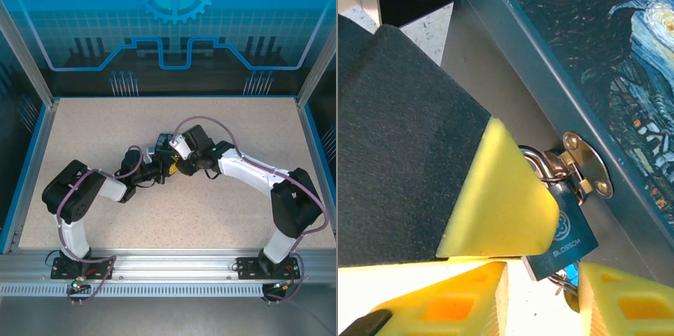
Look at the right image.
Operator: Give the end-effector-frame move to the brass hasp near column 586, row 163, all three parts. (Unit: centimetres) Tell me briefly.
Robot: Should be 1.3 centimeters to the right, 2.8 centimeters up and 1.9 centimeters forward.
Operator: Where does the blue padlock near column 568, row 234 lie vertically with respect to the gripper's line of approach, according to the wrist camera in centimetres? Tell me briefly.
Robot: 0.9 centimeters up in the tool frame.
Operator: Along the tool's pointing axis, how far past the tip is the blue padlock near column 568, row 234 in centimetres? Tell me briefly.
Robot: Roughly 0.9 centimeters ahead of the tips.
